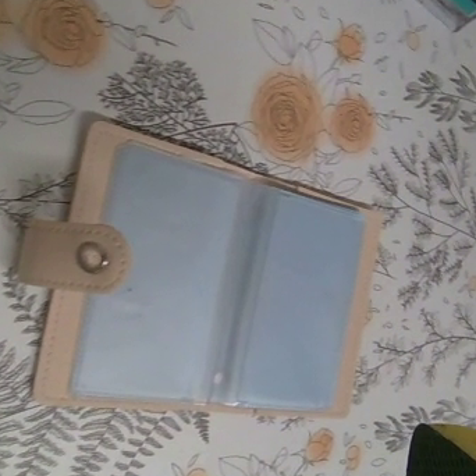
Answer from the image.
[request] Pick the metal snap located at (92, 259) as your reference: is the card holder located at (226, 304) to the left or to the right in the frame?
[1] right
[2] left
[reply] 1
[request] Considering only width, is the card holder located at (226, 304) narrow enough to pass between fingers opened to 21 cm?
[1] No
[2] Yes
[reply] 2
